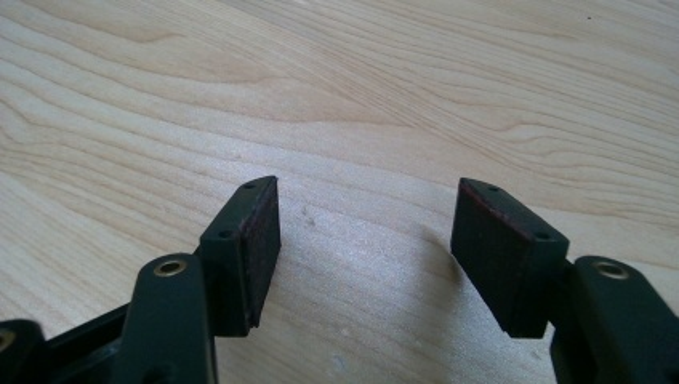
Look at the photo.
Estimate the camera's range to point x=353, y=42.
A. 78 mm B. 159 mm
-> B
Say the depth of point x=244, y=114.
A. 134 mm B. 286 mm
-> A
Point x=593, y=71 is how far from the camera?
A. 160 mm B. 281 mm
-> A
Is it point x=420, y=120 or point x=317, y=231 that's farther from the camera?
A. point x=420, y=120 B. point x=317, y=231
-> A
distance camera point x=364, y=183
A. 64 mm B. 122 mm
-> B
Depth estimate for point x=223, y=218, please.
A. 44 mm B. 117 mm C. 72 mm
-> C
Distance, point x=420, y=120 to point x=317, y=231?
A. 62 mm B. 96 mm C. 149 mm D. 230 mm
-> A
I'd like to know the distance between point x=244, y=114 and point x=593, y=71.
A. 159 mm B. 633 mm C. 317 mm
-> A
